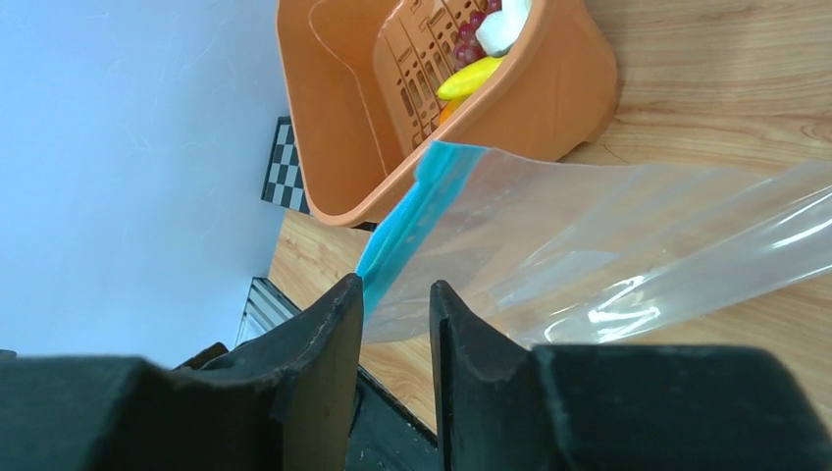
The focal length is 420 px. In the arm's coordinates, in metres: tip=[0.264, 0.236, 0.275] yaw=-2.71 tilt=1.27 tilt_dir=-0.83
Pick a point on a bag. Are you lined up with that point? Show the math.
Bag: pixel (588, 254)
Where the gripper would land, going straight down: (642, 316)
Gap right in the image ≈ -0.026 m
Gap up in the image ≈ 0.049 m
Image right, in the arm's axes = (cos(yaw), sin(yaw)) = (cos(-2.71), sin(-2.71)) = (-0.908, -0.418)
Image up, in the arm's axes = (-sin(yaw), cos(yaw)) = (0.418, -0.908)
Move = gap right * image right + gap up * image up = -0.026 * (-0.908, -0.418) + 0.049 * (0.418, -0.908) = (0.044, -0.034) m
New position = tip + move = (0.264, 0.236) + (0.044, -0.034) = (0.308, 0.202) m
Distance to move = sqrt(0.044^2 + (-0.034)^2) = 0.056 m
Lined up (within 0.02 m)? 0.056 >= 0.02, so no
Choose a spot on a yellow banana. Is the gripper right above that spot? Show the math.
Yellow banana: pixel (466, 80)
Where the gripper would land, going straight down: (642, 316)
Gap right in the image ≈ -0.103 m
Gap up in the image ≈ 0.225 m
Image right, in the arm's axes = (cos(yaw), sin(yaw)) = (cos(-2.71), sin(-2.71)) = (-0.908, -0.418)
Image up, in the arm's axes = (-sin(yaw), cos(yaw)) = (0.418, -0.908)
Move = gap right * image right + gap up * image up = -0.103 * (-0.908, -0.418) + 0.225 * (0.418, -0.908) = (0.188, -0.161) m
New position = tip + move = (0.264, 0.236) + (0.188, -0.161) = (0.452, 0.075) m
Distance to move = sqrt(0.188^2 + (-0.161)^2) = 0.248 m
Lined up (within 0.02 m)? 0.248 >= 0.02, so no
